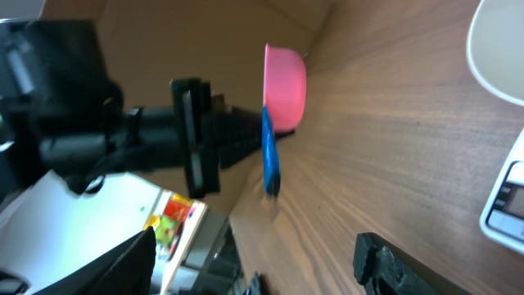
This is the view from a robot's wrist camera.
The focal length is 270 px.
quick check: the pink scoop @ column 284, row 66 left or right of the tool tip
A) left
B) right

B)

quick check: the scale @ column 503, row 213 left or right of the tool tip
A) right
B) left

A)

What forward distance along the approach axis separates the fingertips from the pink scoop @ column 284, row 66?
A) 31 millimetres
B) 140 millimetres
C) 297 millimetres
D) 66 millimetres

B)

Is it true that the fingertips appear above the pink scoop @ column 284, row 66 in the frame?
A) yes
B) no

B)

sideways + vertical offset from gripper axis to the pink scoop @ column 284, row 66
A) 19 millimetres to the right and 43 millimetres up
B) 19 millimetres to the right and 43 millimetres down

A)

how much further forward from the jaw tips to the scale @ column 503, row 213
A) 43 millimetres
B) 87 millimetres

B)

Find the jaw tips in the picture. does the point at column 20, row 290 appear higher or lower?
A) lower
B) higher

A)

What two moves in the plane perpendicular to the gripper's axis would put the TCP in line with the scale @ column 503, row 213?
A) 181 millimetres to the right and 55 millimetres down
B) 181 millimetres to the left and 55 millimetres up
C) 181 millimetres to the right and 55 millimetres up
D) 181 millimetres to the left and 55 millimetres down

A)

